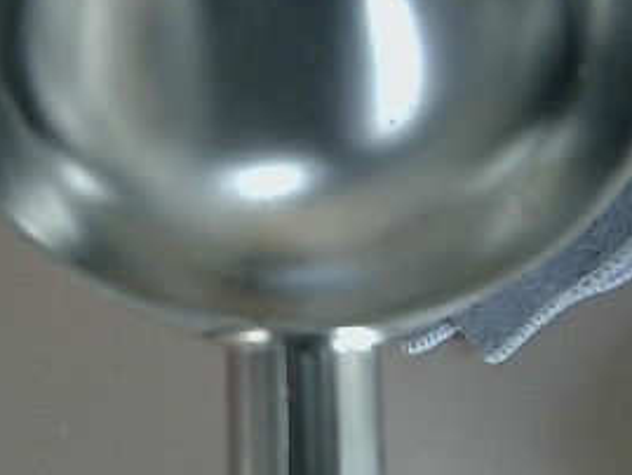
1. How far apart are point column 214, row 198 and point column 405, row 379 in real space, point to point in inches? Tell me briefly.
Point column 214, row 198 and point column 405, row 379 are 11.3 inches apart.
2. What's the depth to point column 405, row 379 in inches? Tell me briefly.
Point column 405, row 379 has a depth from the camera of 15.0 inches.
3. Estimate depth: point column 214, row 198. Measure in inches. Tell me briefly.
The range from the camera to point column 214, row 198 is 4.0 inches.
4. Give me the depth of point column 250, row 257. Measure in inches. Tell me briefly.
Along the camera's viewing axis, point column 250, row 257 is 4.0 inches out.
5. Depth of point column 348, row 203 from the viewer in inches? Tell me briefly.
Relative to the camera, point column 348, row 203 sits at a depth of 4.0 inches.
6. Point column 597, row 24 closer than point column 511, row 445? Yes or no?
yes
